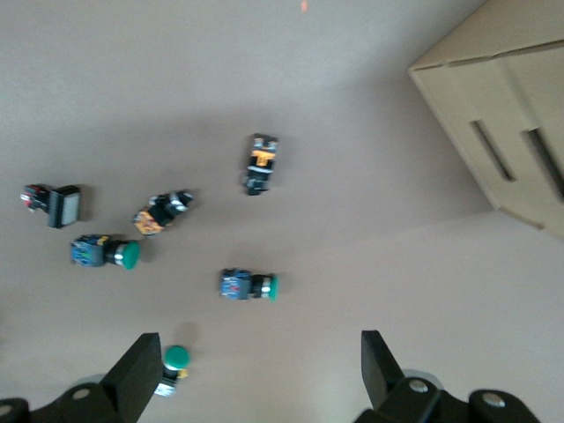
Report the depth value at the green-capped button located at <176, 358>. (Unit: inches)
20.1
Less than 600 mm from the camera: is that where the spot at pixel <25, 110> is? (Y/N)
Y
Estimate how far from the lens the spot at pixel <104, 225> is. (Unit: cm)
46.0
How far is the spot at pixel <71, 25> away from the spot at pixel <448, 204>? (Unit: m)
0.521
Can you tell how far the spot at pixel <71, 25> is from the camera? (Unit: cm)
38.2
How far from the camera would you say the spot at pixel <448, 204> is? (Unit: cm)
48.0
